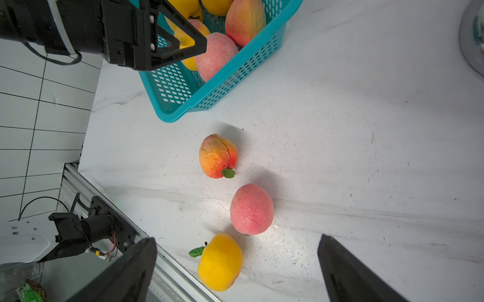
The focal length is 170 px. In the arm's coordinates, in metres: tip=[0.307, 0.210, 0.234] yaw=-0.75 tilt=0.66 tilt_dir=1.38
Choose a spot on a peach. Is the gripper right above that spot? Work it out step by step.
Peach: at (251, 205)
Where the gripper would land: (284, 193)
Gap right in the image ≈ -0.040 m
Gap up in the image ≈ -0.011 m
Image right, in the arm's axes = (cos(yaw), sin(yaw)) = (cos(-0.75), sin(-0.75)) = (0.732, -0.682)
Image up, in the arm's axes = (-sin(yaw), cos(yaw)) = (0.682, 0.732)
Move = gap right × image right + gap up × image up = -0.040 × (0.732, -0.682) + (-0.011) × (0.682, 0.732) = (-0.037, 0.019) m
New position = tip + move = (0.307, 0.210) + (-0.037, 0.019) = (0.270, 0.229) m
Length of the move = √((-0.037)² + 0.019²) = 0.042 m
Lined up (within 0.02 m)? 0.042 ≥ 0.02, so no
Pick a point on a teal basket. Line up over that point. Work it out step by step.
Teal basket: at (179, 91)
Where the gripper would land: (284, 193)
Gap right in the image ≈ -0.194 m
Gap up in the image ≈ 0.180 m
Image right, in the arm's axes = (cos(yaw), sin(yaw)) = (cos(-0.75), sin(-0.75)) = (0.732, -0.682)
Image up, in the arm's axes = (-sin(yaw), cos(yaw)) = (0.682, 0.732)
Move = gap right × image right + gap up × image up = -0.194 × (0.732, -0.682) + 0.180 × (0.682, 0.732) = (-0.019, 0.264) m
New position = tip + move = (0.307, 0.210) + (-0.019, 0.264) = (0.288, 0.474) m
Length of the move = √((-0.019)² + 0.264²) = 0.265 m
Lined up to begin with (within 0.02 m)? 0.265 ≥ 0.02, so no
